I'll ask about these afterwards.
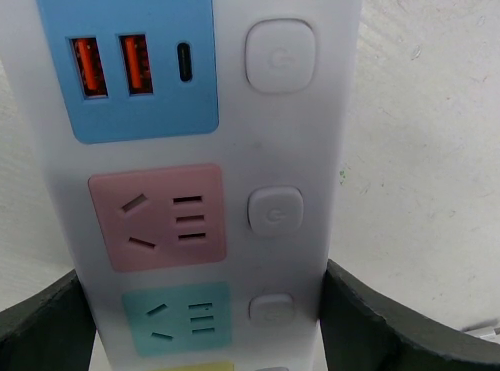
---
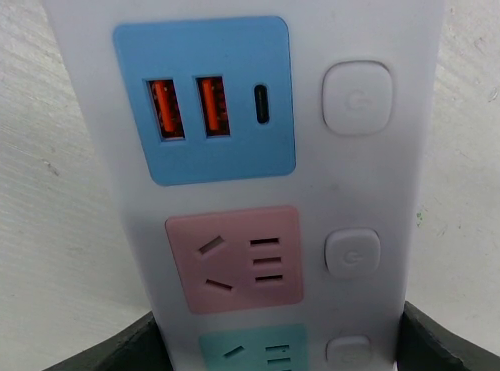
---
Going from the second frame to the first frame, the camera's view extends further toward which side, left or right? right
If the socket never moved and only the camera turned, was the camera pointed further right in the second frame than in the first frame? no
